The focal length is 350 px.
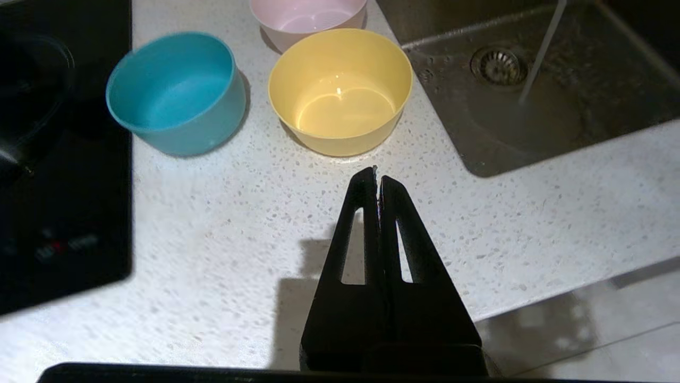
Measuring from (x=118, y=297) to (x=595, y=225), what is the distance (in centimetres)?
36.1

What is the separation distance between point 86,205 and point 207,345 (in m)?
0.167

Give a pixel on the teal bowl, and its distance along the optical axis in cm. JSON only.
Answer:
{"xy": [176, 90], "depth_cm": 33.5}

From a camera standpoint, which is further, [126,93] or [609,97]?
[609,97]

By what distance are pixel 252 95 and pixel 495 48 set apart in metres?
0.497

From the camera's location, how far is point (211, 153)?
308mm

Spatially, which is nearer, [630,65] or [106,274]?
[106,274]

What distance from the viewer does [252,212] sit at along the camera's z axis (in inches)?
11.00

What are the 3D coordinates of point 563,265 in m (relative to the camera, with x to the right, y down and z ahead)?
(0.159, 0.050, 0.241)

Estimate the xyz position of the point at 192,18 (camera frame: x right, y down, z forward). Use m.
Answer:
(-0.169, -0.203, 0.391)

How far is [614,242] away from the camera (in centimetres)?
24.6

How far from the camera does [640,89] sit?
1.830 ft

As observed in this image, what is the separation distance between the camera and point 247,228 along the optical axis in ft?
0.897

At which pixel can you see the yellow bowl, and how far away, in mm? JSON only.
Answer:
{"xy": [340, 90], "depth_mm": 325}

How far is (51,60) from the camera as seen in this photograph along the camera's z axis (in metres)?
0.380

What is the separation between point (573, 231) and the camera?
251mm

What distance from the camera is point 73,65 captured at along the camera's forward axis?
37.2 cm

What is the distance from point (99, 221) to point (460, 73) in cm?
57.1

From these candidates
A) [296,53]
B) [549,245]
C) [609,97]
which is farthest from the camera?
[609,97]
